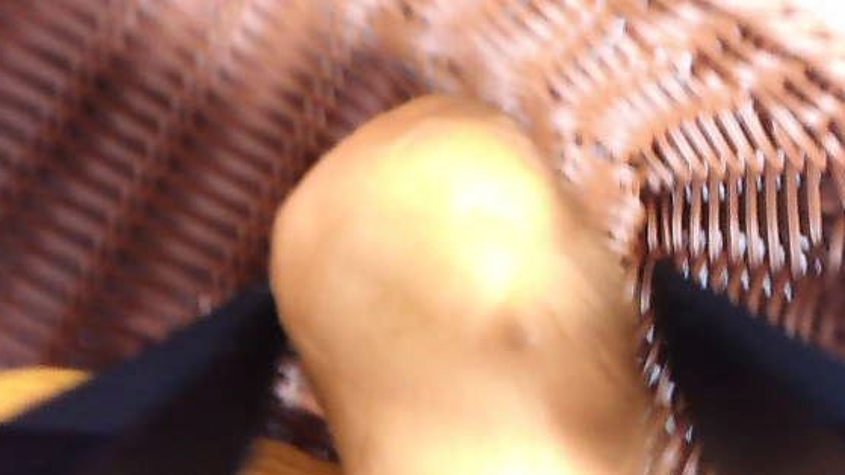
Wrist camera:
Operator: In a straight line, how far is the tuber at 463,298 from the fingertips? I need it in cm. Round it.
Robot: 4 centimetres
